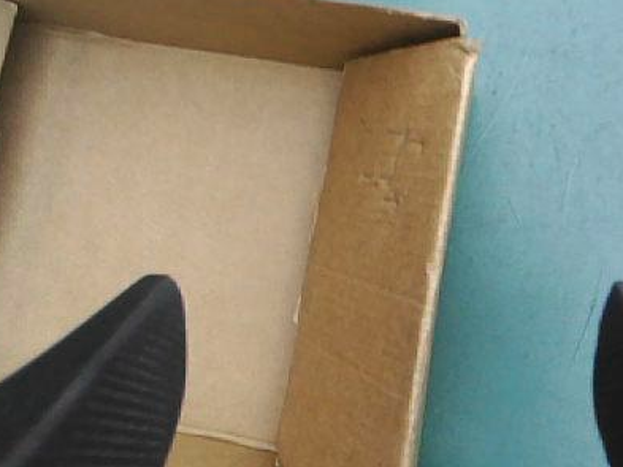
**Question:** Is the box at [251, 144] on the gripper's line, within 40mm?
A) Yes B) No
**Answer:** B)

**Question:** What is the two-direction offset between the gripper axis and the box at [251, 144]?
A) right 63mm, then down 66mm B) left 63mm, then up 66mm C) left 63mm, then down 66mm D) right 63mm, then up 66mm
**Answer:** C)

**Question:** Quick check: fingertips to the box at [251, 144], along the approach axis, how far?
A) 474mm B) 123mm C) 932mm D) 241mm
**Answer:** D)

